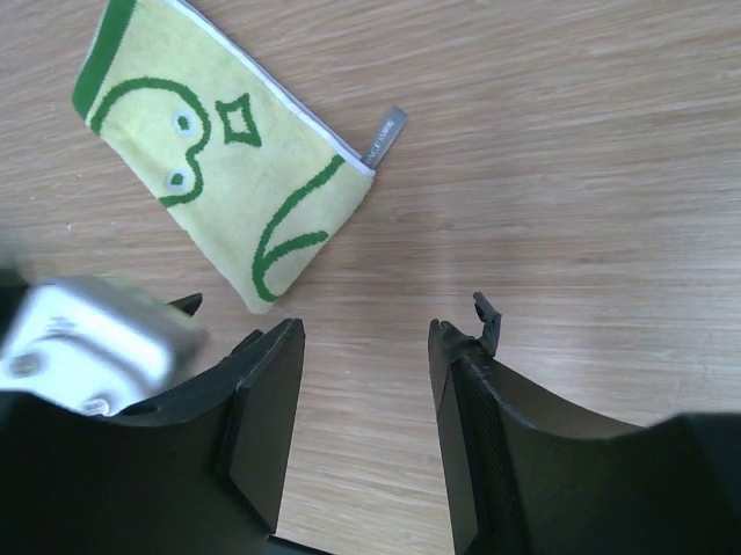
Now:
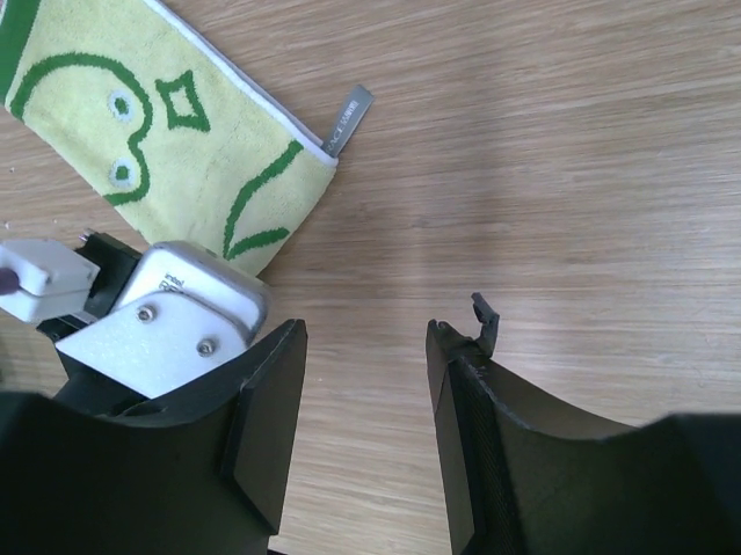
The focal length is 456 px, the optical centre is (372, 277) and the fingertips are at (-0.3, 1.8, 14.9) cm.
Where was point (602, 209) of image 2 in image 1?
[612, 213]
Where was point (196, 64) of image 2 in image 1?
[253, 88]
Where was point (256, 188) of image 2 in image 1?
[302, 197]
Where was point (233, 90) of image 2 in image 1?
[284, 111]
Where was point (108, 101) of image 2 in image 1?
[172, 118]
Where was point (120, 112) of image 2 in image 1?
[181, 128]
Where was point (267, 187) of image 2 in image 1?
[311, 195]
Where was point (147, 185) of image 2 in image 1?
[199, 191]
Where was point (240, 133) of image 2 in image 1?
[289, 149]
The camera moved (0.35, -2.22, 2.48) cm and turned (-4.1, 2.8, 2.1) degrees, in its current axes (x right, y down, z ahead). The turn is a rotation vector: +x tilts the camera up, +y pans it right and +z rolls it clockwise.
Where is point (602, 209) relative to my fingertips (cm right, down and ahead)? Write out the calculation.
In image 1: (612, 213)
Lens distortion: small
Without the rotation = (612, 213) rotated by (4.1, -2.8, -2.1) degrees = (584, 173)
Shift in y = 173 - 209 = -36 px
Pixels from centre = 173 - 277 = -104 px
Depth = (focal length · move down - pixels from centre · move ahead) / shift = (456 · (-2.22) - (-104) · 2.48) / (-36) = (-1012.32 - (-257.92)) / (-36) = -754.4 / (-36) = 21.0 cm
Right of the camera = (x - centre x) · depth / focal length = (602 - 372) · 21.0 / 456 = 10.6 cm
Down from the camera = (y - centre y) · depth / focal length = (209 - 277) · 21.0 / 456 = -3.1 cm
Offset = (right, down, depth) - fingertips = (10.6, -3.1, 21.0) - (-0.3, 1.8, 14.9) = (10.9, -4.9, 6.1) cm
If I closed now, would that point be between the fingertips? no
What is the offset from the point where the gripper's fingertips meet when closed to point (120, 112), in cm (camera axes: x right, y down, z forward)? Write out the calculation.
In image 1: (181, 128)
Lens distortion: small, but there's too little parallax to triangulate reliably
Estimated depth ≈ 30.0 cm
Right of the camera ≈ -16.9 cm
Down from the camera ≈ -11.0 cm
Offset = (right, down, depth) - fingertips = (-16.9, -11.0, 30.0) - (-0.3, 1.8, 14.9) = (-16.6, -12.8, 15.1) cm
If I closed now, would that point be between the fingertips? no
